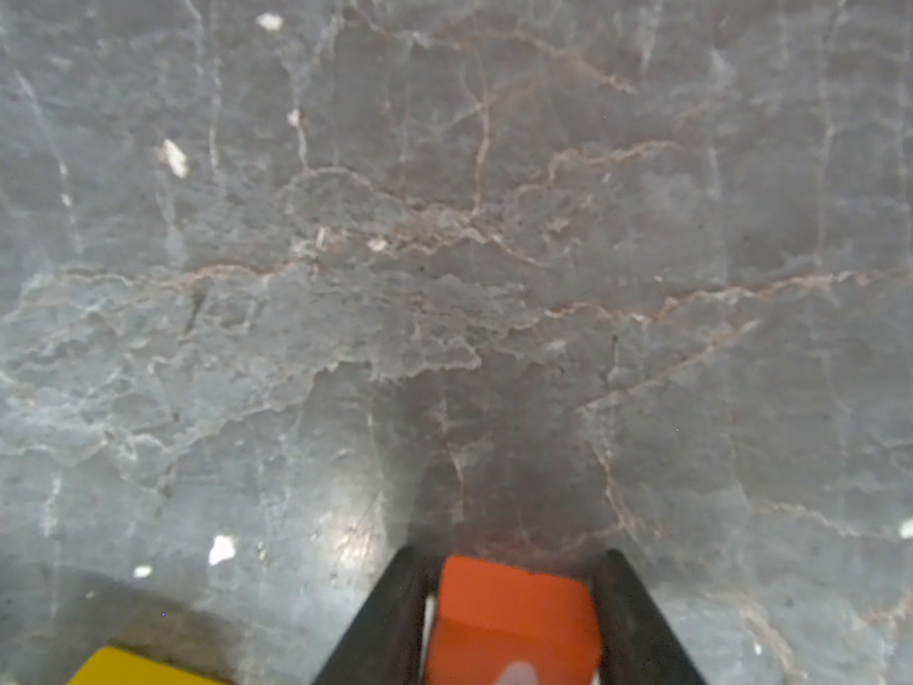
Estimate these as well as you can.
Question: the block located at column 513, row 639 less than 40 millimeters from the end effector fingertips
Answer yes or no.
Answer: yes

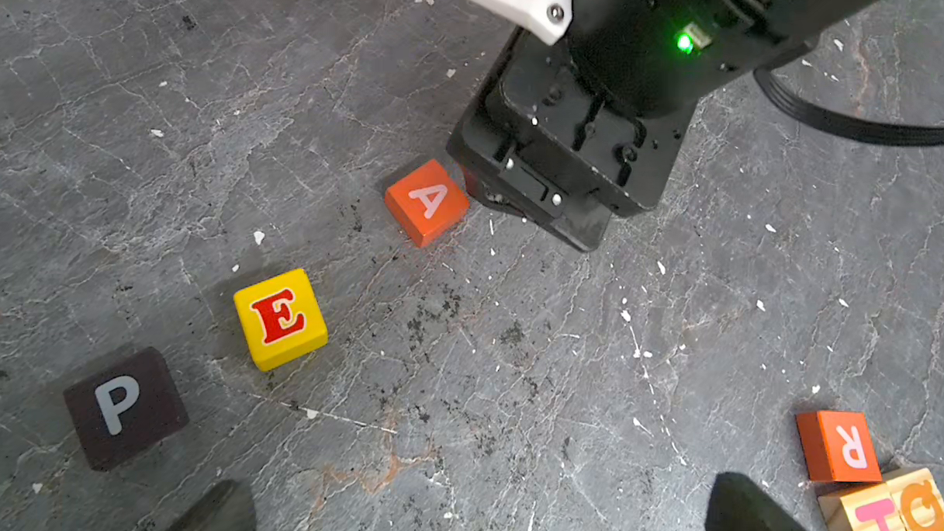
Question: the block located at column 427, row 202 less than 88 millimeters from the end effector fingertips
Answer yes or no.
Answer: no

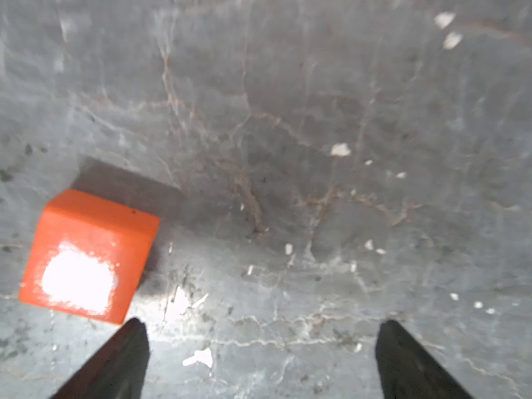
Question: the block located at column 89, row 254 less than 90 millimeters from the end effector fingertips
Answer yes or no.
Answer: yes

